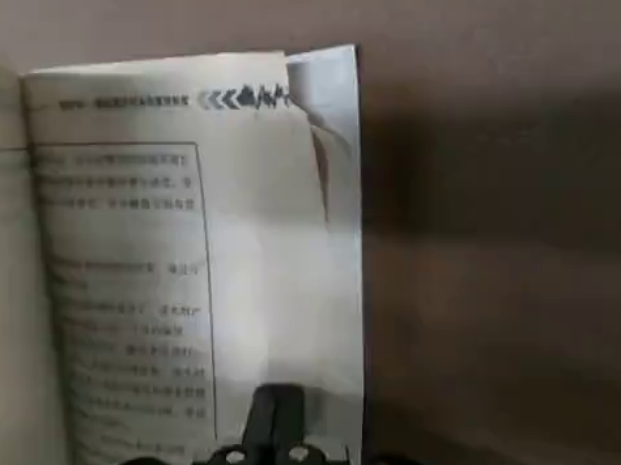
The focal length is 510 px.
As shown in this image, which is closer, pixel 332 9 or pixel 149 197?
pixel 332 9

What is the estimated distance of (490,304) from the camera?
0.363 feet

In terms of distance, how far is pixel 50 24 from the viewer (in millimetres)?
260

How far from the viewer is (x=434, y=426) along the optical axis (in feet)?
0.41

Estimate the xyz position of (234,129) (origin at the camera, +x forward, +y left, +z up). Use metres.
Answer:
(0.139, 0.021, 0.028)

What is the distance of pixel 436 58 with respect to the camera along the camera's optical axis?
0.11m

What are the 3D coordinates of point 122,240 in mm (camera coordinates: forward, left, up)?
(158, 59, -3)

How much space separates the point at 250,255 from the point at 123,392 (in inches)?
2.72

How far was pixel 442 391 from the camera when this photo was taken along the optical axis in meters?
0.12

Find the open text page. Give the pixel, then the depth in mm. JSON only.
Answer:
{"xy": [153, 271], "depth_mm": 156}

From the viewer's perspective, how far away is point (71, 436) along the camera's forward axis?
176 mm

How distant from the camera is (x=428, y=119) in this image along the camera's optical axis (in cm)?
11.4

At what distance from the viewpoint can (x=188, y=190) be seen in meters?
0.15

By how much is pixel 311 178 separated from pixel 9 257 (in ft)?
0.32

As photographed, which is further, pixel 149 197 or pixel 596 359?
pixel 149 197

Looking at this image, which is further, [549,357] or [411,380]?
[411,380]

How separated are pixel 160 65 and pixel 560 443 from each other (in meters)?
0.14

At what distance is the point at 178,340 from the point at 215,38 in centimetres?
9.8
